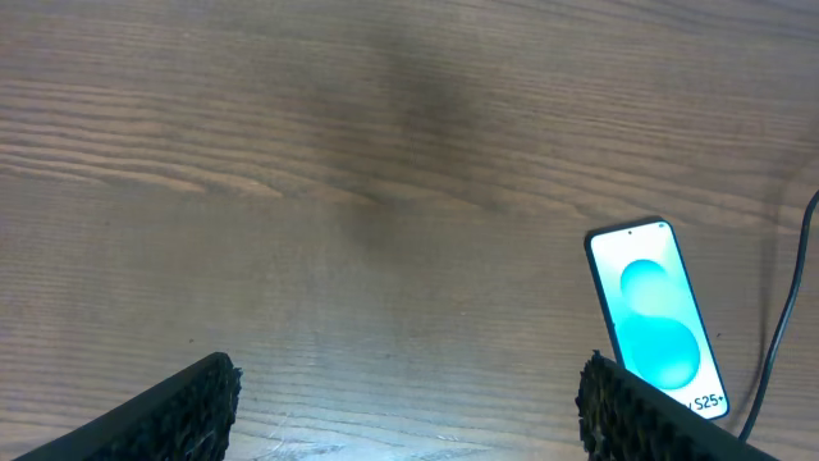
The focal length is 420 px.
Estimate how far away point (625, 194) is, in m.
0.352
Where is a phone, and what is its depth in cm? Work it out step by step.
Position in the image: (660, 343)
Opposite edges: (610, 339), (698, 310)
Size in pixels = sqrt((698 - 610)^2 + (339 - 310)^2) = 93 px
Real size: about 7.6 cm
Distance from the camera = focal length * real size / size in pixels = 420 * 7.6 / 93 = 34.3 cm
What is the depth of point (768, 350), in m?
0.334
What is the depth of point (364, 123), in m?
0.346
